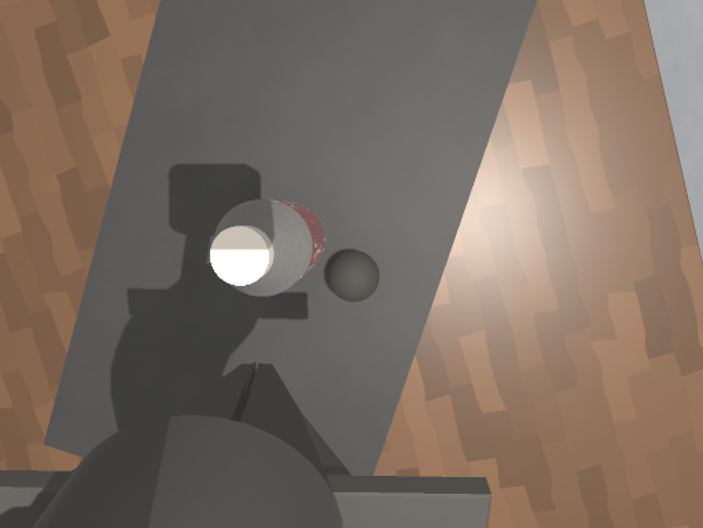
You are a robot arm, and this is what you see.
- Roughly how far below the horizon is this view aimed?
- 83 deg
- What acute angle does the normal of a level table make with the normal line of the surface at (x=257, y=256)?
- 0 deg
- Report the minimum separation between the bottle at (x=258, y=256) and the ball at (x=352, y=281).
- 1.0 cm
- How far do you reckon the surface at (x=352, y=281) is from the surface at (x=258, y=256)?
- 13.3 cm
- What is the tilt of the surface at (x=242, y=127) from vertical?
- 90 deg
